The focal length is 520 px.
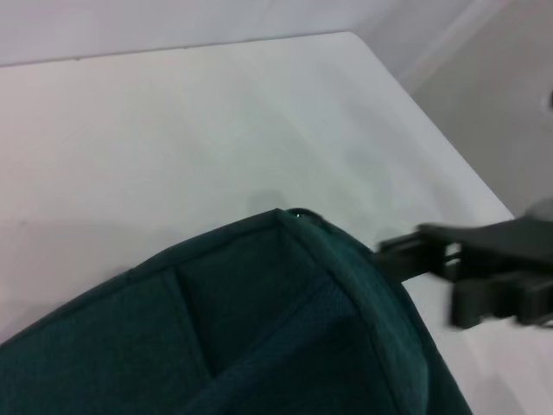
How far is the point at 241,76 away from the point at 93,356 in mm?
381

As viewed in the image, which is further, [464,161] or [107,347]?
[464,161]

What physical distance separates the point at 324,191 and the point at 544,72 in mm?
1035

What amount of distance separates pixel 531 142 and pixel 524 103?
0.350 feet

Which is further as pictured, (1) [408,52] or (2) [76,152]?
(1) [408,52]

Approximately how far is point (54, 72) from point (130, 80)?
0.069 metres

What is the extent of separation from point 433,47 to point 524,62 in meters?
0.279

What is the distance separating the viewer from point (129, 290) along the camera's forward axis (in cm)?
32.9

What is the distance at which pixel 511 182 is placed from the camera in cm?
146.8

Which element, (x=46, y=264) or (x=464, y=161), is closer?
(x=46, y=264)

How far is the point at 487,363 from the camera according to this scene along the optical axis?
562 mm

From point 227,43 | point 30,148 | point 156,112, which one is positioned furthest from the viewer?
point 227,43

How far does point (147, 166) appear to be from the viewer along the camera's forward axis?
440 millimetres

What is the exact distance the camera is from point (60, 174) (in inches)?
15.26

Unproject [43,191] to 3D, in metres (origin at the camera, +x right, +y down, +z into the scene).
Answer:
(-0.159, -0.013, 0.372)

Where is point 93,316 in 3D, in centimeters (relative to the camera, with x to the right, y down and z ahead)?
(-10.5, 6.4, 31.6)

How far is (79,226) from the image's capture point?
373 millimetres

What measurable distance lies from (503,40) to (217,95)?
106.6 cm

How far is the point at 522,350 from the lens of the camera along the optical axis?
614mm

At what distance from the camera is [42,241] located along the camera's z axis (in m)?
0.351

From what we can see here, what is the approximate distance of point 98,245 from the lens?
0.372 meters

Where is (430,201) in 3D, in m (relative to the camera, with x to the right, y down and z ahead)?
(0.207, -0.011, 0.686)

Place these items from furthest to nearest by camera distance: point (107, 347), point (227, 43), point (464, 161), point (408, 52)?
point (408, 52) → point (464, 161) → point (227, 43) → point (107, 347)
